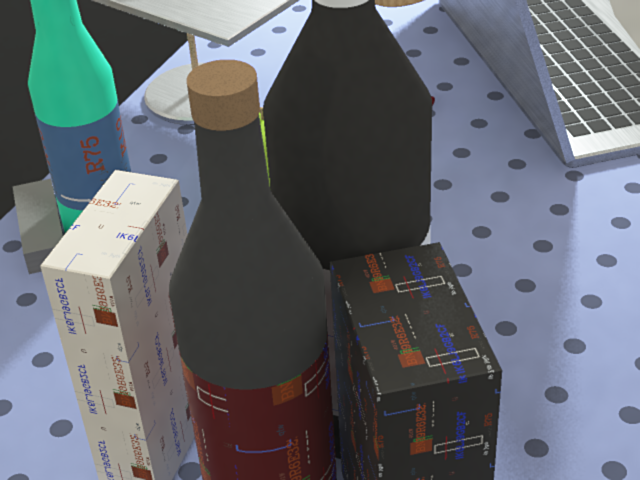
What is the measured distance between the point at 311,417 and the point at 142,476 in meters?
0.146

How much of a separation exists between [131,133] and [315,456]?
0.483 m

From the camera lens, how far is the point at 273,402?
546mm

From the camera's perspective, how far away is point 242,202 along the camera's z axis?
49.5cm

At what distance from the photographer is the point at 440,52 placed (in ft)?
3.528

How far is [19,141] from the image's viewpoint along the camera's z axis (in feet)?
8.049

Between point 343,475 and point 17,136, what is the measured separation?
195.4 centimetres

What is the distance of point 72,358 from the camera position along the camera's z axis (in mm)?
611

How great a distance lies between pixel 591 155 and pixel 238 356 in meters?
0.485

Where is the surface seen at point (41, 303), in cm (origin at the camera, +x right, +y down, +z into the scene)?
(-20.5, 4.7, 82.0)

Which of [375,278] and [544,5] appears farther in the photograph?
[544,5]

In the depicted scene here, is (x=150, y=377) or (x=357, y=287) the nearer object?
(x=357, y=287)

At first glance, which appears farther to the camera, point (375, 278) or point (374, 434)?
point (375, 278)

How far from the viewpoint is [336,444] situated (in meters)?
0.685

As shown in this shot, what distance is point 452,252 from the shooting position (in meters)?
0.842

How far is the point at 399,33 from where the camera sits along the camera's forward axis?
1108 millimetres

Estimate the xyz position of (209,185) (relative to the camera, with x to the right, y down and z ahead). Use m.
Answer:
(-0.049, -0.024, 0.493)
